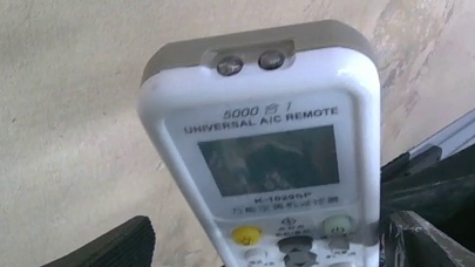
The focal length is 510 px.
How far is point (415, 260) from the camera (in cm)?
13.4
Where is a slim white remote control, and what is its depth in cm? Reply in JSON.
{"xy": [262, 97], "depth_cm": 9.5}
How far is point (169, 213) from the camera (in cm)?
28.8
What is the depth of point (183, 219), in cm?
29.9
